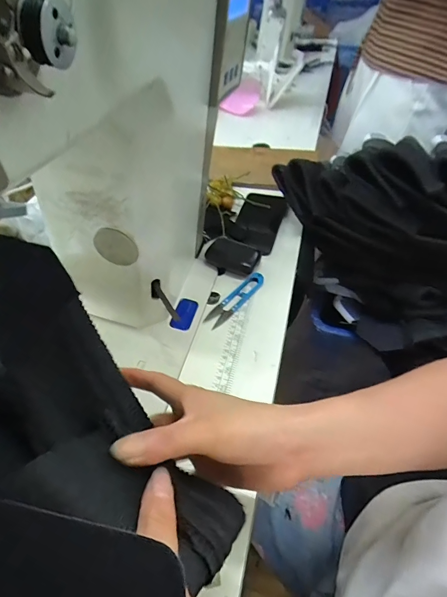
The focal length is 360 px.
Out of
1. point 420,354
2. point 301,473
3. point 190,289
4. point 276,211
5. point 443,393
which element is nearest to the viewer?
point 301,473

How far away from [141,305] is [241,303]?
146mm

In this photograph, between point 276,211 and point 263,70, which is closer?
point 276,211

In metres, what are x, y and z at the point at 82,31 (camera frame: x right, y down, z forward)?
(-0.067, -0.127, 0.172)

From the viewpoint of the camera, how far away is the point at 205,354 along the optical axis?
465mm

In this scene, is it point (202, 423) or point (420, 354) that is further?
point (420, 354)

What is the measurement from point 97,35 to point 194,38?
22.2cm

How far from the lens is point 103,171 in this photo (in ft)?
1.026

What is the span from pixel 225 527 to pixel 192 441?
6.0 centimetres

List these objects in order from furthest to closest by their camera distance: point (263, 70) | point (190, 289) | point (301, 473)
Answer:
point (263, 70) > point (190, 289) > point (301, 473)

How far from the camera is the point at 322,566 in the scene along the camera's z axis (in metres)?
0.444

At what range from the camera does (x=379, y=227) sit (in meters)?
0.555

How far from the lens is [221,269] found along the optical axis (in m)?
0.567

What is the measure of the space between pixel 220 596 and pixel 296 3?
1.724m

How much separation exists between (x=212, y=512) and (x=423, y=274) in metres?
0.512

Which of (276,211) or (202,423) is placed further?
(276,211)

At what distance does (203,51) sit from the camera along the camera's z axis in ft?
1.177

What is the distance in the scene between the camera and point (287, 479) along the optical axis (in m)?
0.243

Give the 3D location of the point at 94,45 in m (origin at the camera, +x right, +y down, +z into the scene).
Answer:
(-0.063, -0.124, 0.176)

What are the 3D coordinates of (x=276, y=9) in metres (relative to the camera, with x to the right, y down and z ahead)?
(0.182, -0.991, 1.237)

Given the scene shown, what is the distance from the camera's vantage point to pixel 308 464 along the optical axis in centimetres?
24.3

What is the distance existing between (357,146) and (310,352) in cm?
99.2

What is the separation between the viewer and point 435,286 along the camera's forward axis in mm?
588
